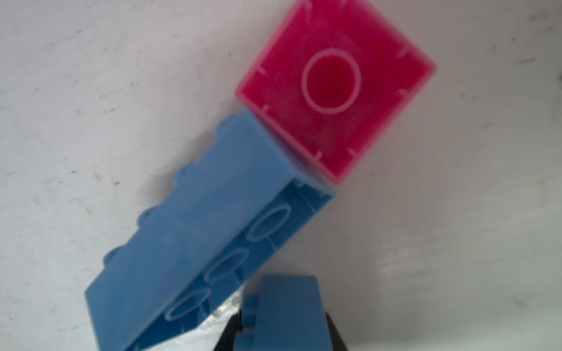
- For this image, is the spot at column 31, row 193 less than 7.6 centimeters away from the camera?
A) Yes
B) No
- B)
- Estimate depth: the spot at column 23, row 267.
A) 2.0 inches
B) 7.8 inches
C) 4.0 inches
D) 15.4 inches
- C)
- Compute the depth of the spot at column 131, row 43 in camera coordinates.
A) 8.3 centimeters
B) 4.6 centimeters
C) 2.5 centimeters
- A)
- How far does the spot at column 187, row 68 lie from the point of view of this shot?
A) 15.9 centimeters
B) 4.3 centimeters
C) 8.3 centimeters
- C)
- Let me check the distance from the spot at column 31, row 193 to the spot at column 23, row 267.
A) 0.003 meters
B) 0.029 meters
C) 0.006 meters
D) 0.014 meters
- B)
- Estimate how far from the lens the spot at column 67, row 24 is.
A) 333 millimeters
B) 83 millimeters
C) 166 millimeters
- B)
